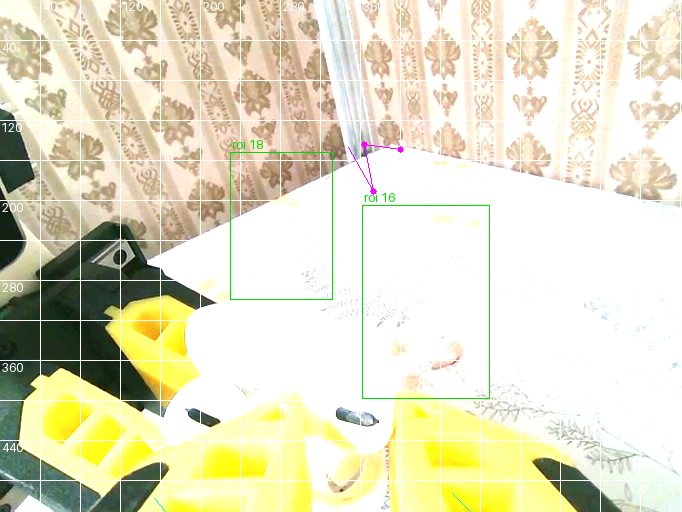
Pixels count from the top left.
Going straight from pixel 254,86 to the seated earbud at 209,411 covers 68.9 cm.
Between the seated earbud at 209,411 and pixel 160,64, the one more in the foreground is the seated earbud at 209,411.
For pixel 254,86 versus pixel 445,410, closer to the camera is pixel 445,410.
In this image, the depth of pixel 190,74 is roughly 63.4 cm.
